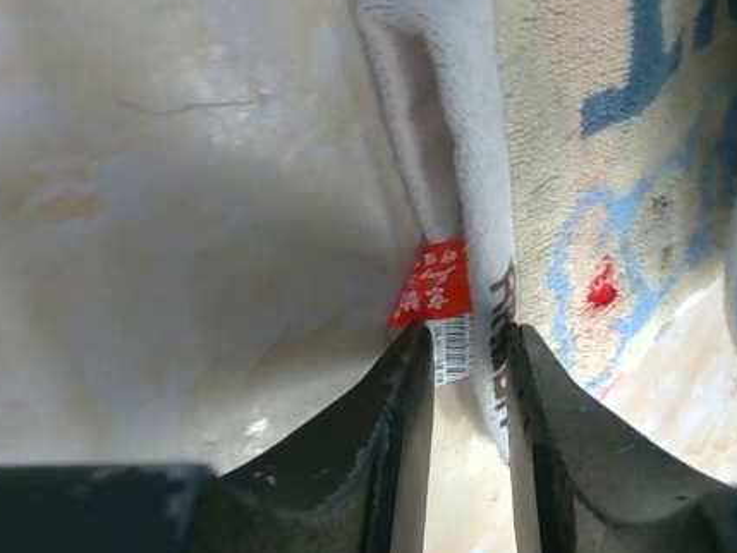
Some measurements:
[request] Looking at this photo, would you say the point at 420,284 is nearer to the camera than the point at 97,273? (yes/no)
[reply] No.
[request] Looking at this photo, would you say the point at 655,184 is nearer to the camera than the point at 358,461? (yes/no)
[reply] No.
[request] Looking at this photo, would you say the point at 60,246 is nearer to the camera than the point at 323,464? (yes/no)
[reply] No.
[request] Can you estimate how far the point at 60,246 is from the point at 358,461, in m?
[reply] 0.051 meters.
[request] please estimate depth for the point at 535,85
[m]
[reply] 0.121 meters.
